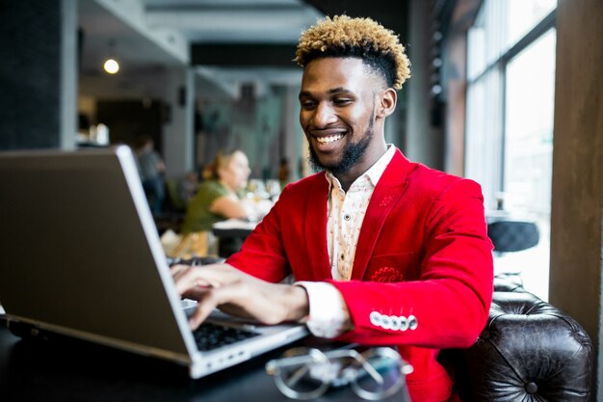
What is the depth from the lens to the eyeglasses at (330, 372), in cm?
72.3
